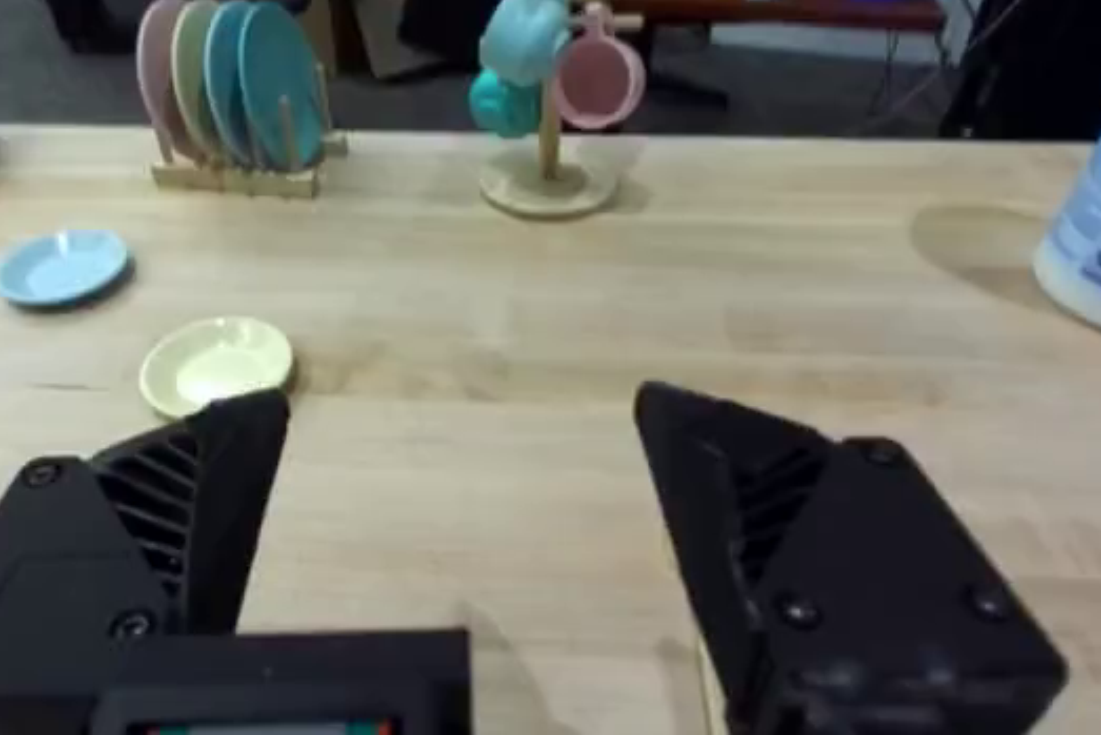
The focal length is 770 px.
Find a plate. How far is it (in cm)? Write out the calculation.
Pixel: (224, 356)
Endpoints: (140, 384), (285, 339)
Span in the image = sqrt((285 - 140)**2 + (384 - 339)**2) = 152 px
Physical span ~ 7.8 cm
Depth = focal length * physical span / span in the image = 770 * 7.8 / 152 = 39.5 cm
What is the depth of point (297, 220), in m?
0.54
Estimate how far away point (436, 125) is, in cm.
259.3
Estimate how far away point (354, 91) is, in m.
2.82
